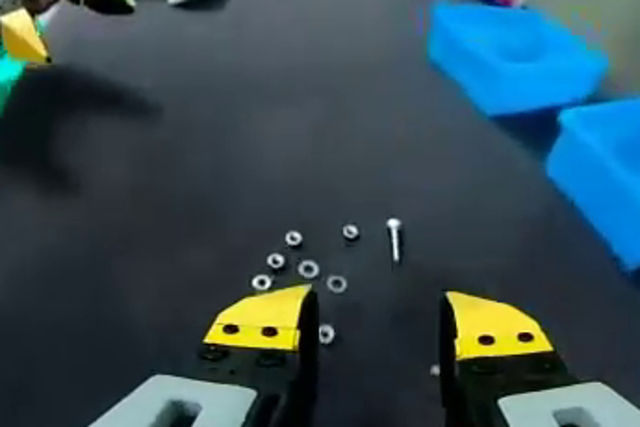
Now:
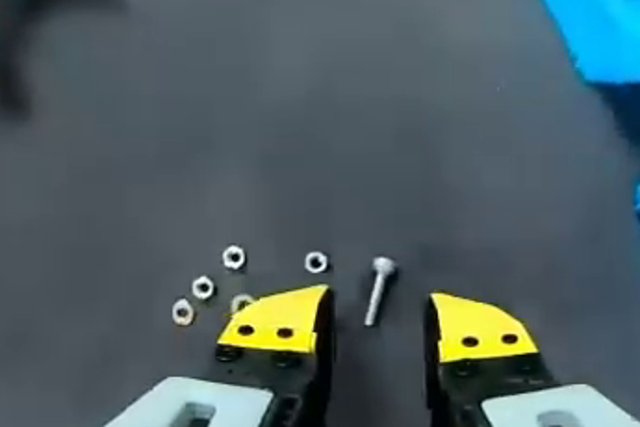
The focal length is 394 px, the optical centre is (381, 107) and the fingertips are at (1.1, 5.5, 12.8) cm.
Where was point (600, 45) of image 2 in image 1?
[491, 90]
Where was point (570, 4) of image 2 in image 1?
[467, 71]
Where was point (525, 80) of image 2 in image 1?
[448, 124]
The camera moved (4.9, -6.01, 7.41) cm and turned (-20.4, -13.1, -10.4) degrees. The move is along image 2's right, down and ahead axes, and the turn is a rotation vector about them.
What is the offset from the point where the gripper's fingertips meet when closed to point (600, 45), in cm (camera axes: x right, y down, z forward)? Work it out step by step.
Same point in image 1: (491, 90)
Lens distortion: too large to triangulate
Estimated depth ≈ 19.0 cm
Right of the camera ≈ 11.9 cm
Down from the camera ≈ -3.4 cm
Offset = (right, down, depth) - fingertips = (11.9, -3.4, 19.0) - (1.1, 5.5, 12.8) = (10.8, -8.9, 6.2) cm
Would closing now pinch that exact spot? no
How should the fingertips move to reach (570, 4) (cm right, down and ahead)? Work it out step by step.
Same point in image 1: (467, 71)
Lens distortion: too large to triangulate
Estimated depth ≈ 21.0 cm
Right of the camera ≈ 11.2 cm
Down from the camera ≈ -6.1 cm
Offset = (right, down, depth) - fingertips = (11.2, -6.1, 21.0) - (1.1, 5.5, 12.8) = (10.1, -11.6, 8.2) cm
Would closing now pinch that exact spot? no
